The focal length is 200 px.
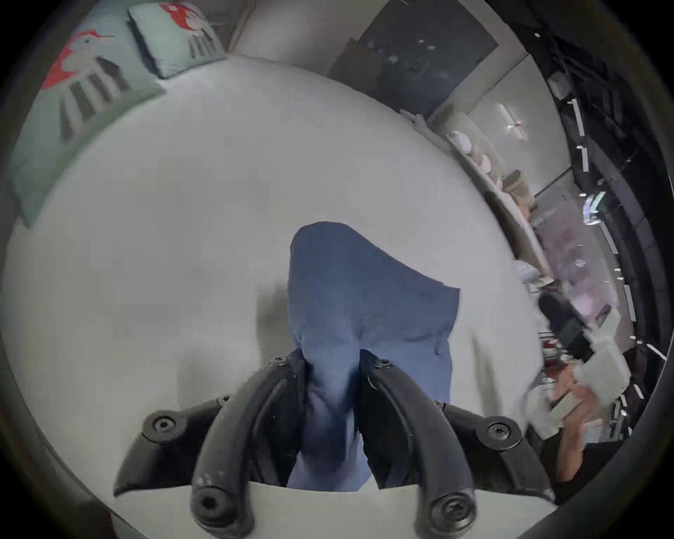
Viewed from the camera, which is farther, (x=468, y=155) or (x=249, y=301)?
(x=468, y=155)

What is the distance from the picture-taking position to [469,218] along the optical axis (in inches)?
21.64

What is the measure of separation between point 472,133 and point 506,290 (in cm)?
307.6

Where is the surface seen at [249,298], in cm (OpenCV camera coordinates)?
(-7.9, 2.6, 16.5)

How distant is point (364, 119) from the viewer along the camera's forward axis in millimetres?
536

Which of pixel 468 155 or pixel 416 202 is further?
pixel 468 155

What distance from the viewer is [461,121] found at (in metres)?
1.98

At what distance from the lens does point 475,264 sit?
1.339 ft

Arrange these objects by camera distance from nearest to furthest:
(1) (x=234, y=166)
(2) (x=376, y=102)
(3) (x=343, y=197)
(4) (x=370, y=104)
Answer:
(1) (x=234, y=166)
(3) (x=343, y=197)
(4) (x=370, y=104)
(2) (x=376, y=102)

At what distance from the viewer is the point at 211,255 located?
164 millimetres

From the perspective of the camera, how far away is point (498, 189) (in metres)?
2.34

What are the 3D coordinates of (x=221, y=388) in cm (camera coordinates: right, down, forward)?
(-9.3, 9.5, 12.4)

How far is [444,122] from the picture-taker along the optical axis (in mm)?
2066

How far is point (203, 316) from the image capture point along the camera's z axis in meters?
0.14

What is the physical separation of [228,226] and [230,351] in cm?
12.2

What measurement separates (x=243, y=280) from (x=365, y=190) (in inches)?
9.59

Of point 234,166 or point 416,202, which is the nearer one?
point 234,166

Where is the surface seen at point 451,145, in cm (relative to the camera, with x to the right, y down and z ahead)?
(150.2, -163.3, 202.3)

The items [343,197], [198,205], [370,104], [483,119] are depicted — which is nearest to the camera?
[198,205]

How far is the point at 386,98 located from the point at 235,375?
307.0cm

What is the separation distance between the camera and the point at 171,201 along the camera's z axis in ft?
0.53

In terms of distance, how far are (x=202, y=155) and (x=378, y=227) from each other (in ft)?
0.90

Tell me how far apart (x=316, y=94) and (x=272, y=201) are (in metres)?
0.57
